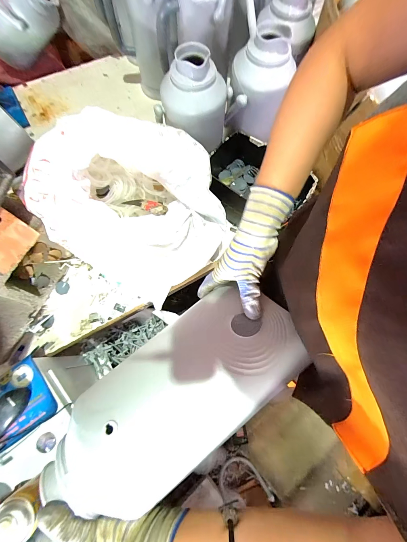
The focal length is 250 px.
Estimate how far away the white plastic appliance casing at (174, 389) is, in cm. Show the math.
Edges: (43, 504), (271, 299)
Real span ≈ 38.1 cm
Span in pixels = √((271 - 43)² + (504 - 299)²) = 307 px
Distance from the camera = focal length × real span / span in pixels = 250 × 38.1 / 307 = 31.0 cm
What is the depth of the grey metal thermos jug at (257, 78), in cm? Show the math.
Edges: (271, 26), (229, 132)
Real span ≈ 28.8 cm
Span in pixels = √((271 - 229)² + (132 - 26)²) = 114 px
Distance from the camera = focal length × real span / span in pixels = 250 × 28.8 / 114 = 63.2 cm
